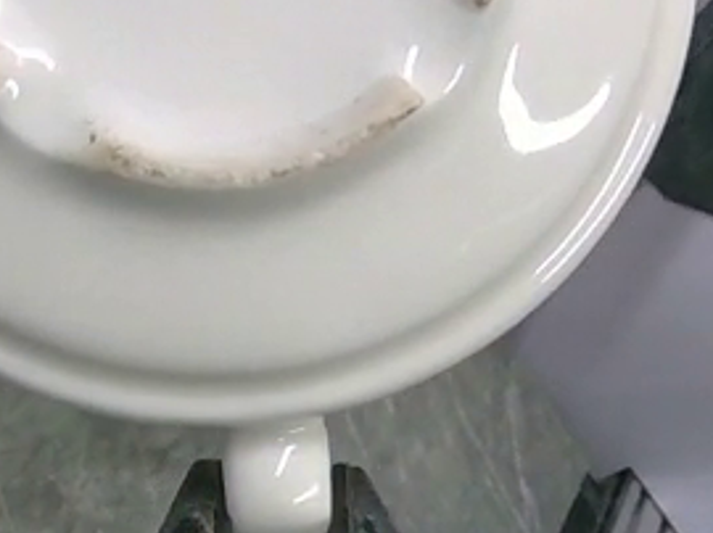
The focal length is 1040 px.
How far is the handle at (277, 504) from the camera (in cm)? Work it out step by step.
Physical size ≈ 1.2 cm
Edge pixels: (229, 507), (331, 502)
Size in pixels = sqrt((331 - 229)^2 + (507 - 502)^2) = 102 px
Depth = focal length * physical size / size in pixels = 1040 * 1.2 / 102 = 12.2 cm
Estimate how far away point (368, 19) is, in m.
0.099
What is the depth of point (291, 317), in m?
0.105
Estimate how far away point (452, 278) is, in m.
0.107
